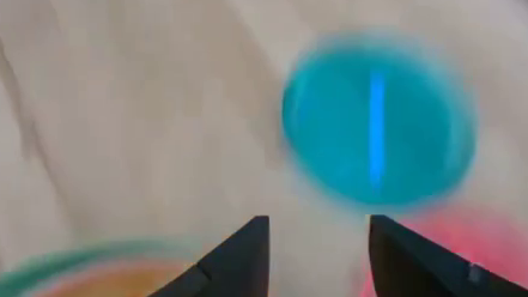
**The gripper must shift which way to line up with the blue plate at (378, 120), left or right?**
right

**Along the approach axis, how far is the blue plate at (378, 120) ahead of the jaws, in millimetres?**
212 millimetres

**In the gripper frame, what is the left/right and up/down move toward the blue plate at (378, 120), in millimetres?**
69 millimetres to the right, 23 millimetres down

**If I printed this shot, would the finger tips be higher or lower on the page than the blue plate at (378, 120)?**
lower

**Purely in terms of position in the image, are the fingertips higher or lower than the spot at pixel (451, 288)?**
higher

